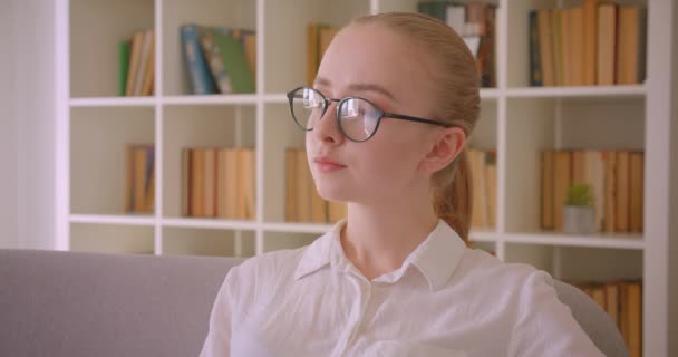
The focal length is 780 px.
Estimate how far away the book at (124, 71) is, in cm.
307.6
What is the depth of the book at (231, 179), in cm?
282.0
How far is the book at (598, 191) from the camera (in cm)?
241.2
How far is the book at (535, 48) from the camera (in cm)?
245.1
